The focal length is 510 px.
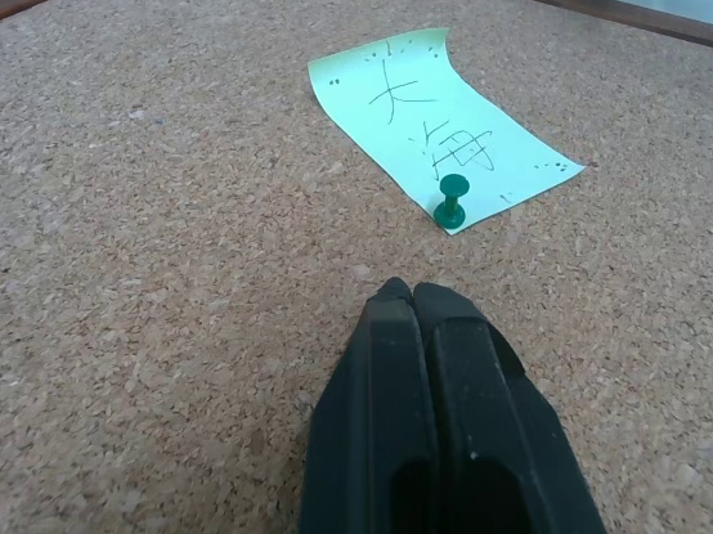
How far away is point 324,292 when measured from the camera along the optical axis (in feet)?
0.36

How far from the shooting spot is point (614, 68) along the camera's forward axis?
184 mm

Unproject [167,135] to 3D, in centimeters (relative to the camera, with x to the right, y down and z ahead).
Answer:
(-5.2, -3.6, 14.0)

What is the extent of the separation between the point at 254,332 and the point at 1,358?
0.150 feet

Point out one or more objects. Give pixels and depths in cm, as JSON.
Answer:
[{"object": "green pushpin", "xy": [451, 200], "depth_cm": 11.8}]

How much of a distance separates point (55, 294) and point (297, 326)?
5.0 cm

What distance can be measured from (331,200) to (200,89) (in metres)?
0.06

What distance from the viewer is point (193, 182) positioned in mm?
128

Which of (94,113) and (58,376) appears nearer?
(58,376)

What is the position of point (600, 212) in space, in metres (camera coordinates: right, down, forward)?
(0.064, -0.014, 0.131)

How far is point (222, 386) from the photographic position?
0.09 meters

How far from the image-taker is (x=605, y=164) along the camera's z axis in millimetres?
146

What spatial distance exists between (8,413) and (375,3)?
0.19 meters

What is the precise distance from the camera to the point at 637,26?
0.21 m

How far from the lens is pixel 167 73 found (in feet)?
0.52

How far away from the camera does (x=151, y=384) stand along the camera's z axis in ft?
0.31

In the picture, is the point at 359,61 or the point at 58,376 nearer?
the point at 58,376

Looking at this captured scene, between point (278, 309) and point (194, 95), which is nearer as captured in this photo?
point (278, 309)
